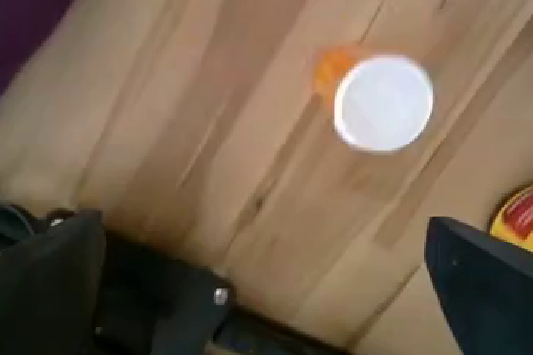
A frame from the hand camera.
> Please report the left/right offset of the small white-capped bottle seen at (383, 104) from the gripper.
Maybe 63 millimeters right.
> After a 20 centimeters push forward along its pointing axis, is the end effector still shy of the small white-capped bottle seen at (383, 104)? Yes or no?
no
